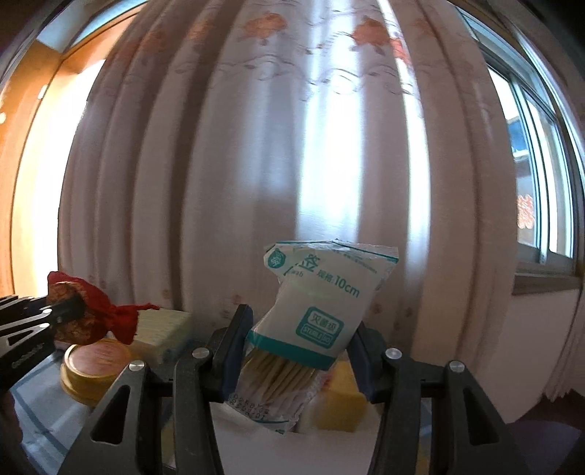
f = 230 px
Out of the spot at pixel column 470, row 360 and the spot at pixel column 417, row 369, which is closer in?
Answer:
spot at pixel column 417, row 369
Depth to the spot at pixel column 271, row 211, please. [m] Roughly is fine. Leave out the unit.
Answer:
0.33
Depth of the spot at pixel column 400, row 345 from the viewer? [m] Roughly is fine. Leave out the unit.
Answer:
0.37
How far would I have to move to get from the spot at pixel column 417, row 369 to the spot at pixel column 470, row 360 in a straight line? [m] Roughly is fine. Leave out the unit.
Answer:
0.28
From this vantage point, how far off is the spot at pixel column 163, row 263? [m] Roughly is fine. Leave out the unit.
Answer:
0.34
